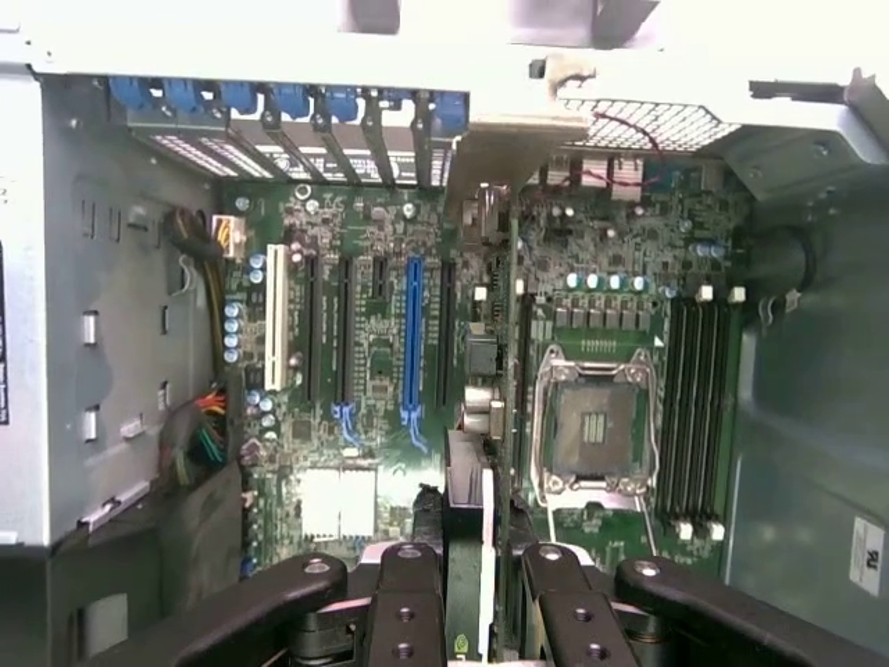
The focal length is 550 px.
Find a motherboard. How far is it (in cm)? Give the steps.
Position in the image: (371, 309)
Opposite edges: (230, 364), (735, 367)
Span in the image = √((735 - 230)² + (367 - 364)²) = 505 px
Real span ≈ 31.6 cm
Distance = focal length · real span / span in the image = 550 · 31.6 / 505 = 34.4 cm
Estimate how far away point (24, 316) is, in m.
0.188
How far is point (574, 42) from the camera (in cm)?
34.2
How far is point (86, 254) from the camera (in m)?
0.212
